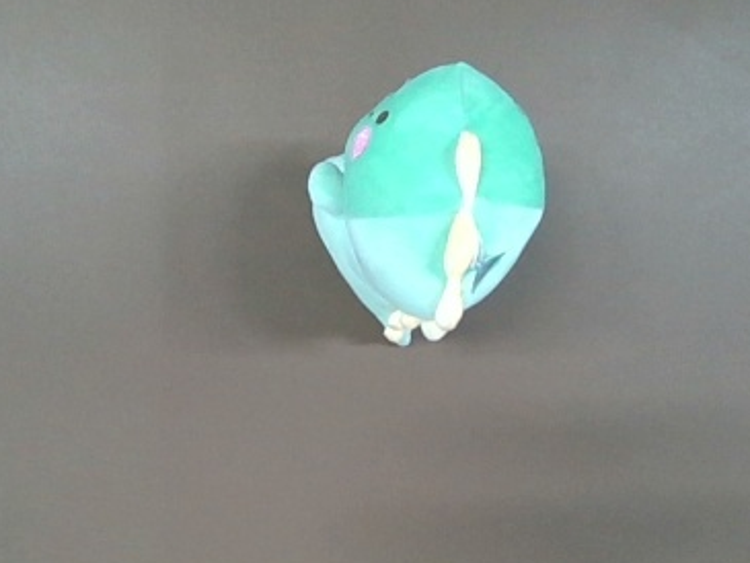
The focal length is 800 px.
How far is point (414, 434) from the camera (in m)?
0.58
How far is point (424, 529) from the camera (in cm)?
59.0
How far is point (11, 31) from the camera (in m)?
0.52
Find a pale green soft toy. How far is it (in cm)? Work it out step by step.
Position in the image: (430, 202)
Endpoints: (371, 112), (499, 283)
Size in the image = √((499 - 371)² + (283 - 112)²) = 214 px
Real size ≈ 10.7 cm
Depth = focal length · real size / size in the image = 800 · 10.7 / 214 = 40.0 cm
